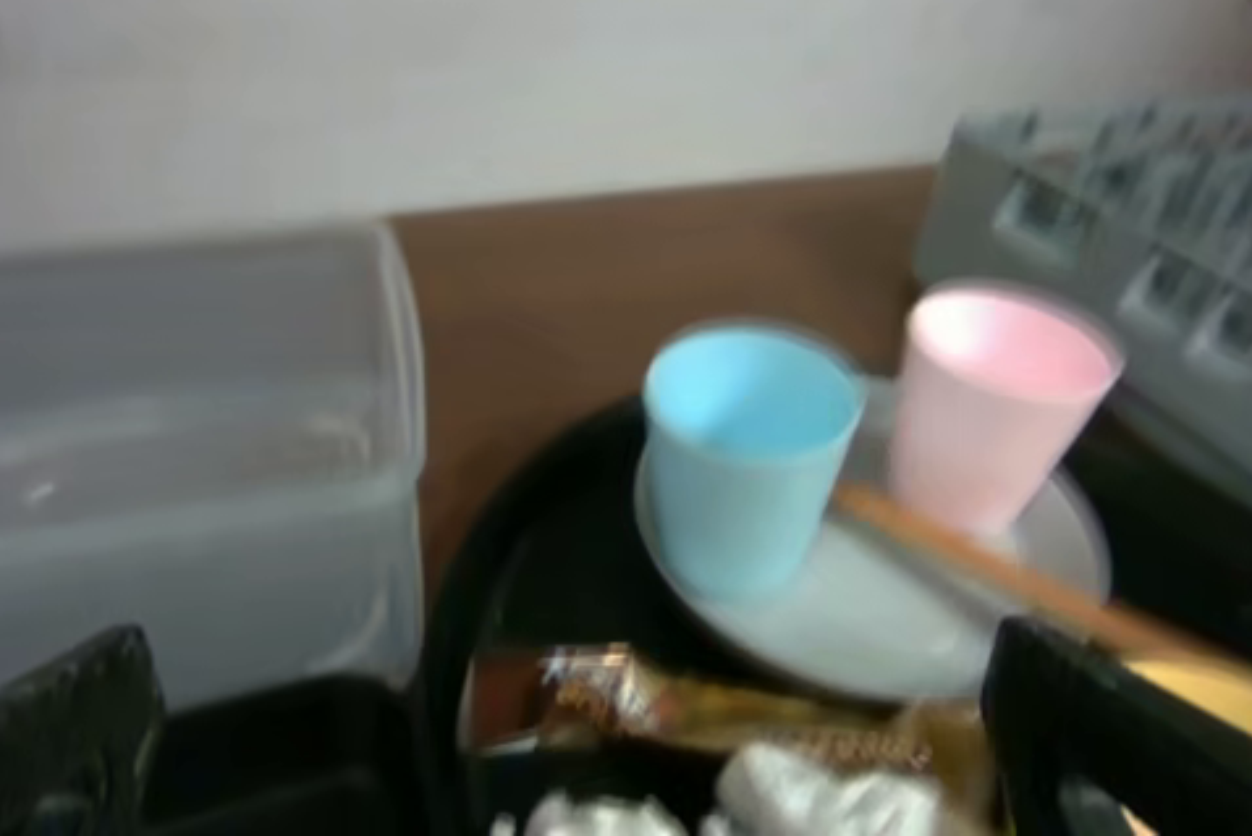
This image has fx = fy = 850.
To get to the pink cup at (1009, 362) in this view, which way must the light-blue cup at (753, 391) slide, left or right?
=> right
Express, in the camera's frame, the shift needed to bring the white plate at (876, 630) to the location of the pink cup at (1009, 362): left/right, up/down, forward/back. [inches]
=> right: 2.8, up: 4.0, forward: 1.5
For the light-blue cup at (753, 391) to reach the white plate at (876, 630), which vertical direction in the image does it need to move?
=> down
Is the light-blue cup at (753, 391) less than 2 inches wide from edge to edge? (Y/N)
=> N.
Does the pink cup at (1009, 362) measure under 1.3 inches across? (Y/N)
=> N.
